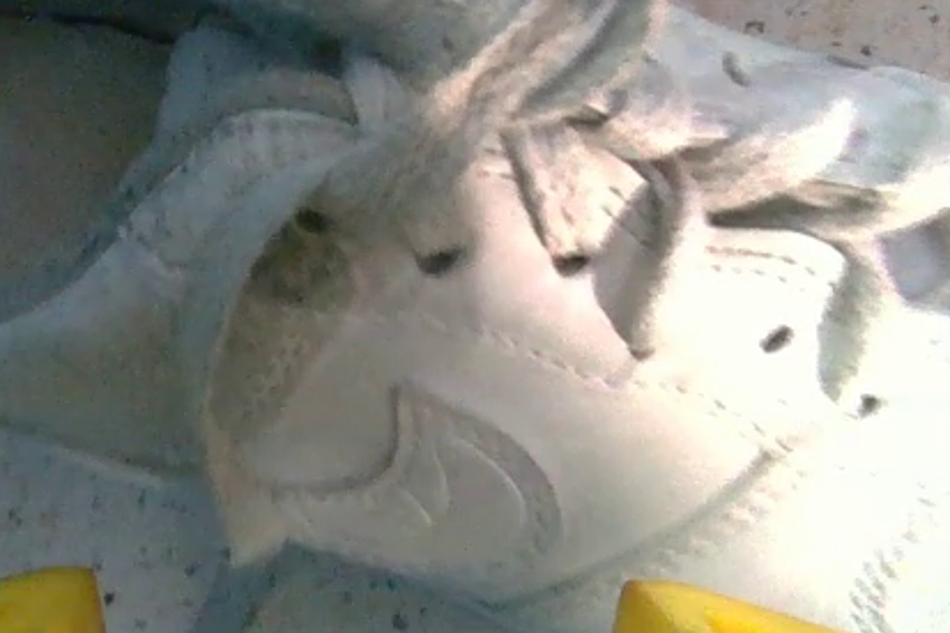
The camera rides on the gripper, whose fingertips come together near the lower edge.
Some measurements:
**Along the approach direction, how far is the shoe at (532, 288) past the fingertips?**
~0.9 centimeters

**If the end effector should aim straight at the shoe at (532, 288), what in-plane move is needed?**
1.6 centimeters to the right, 3.5 centimeters up

